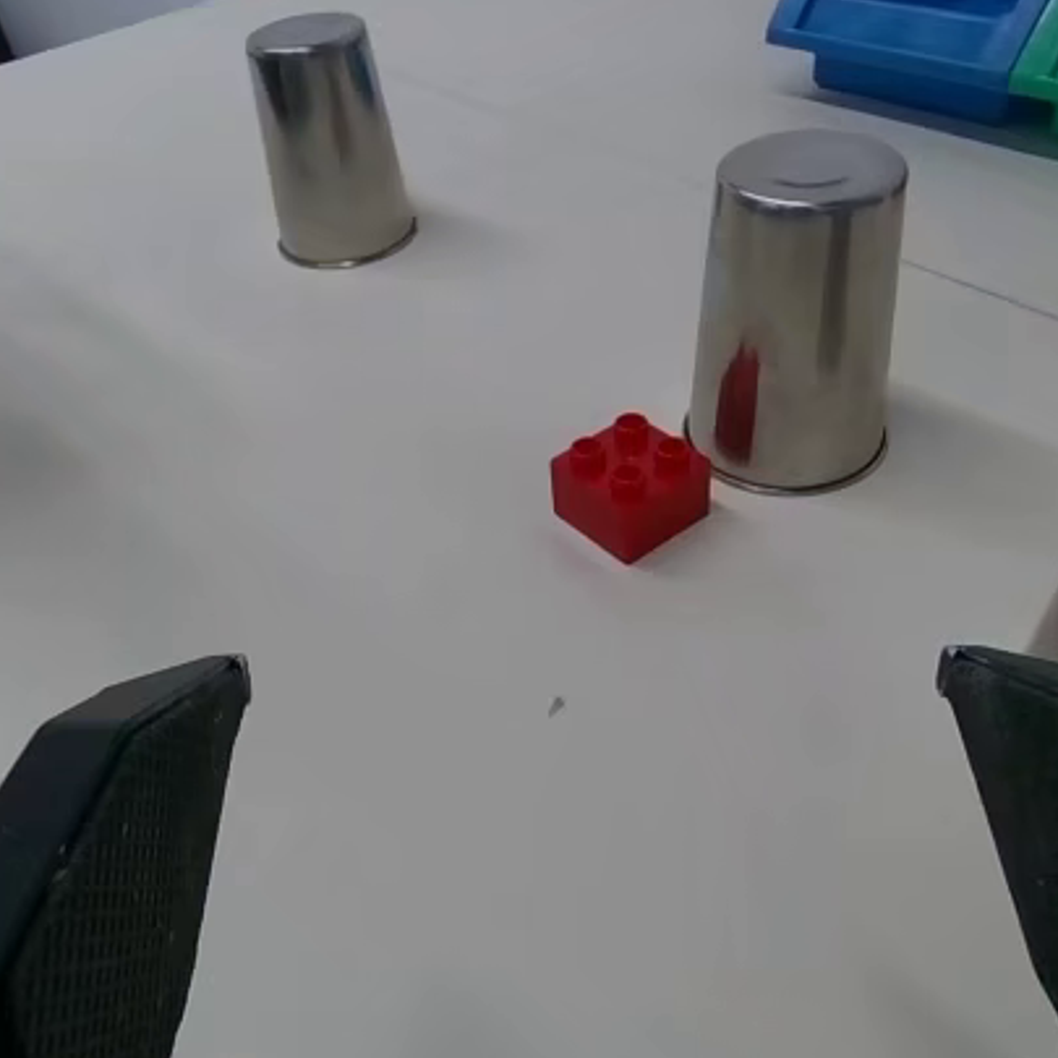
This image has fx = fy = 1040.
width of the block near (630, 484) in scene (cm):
4.0
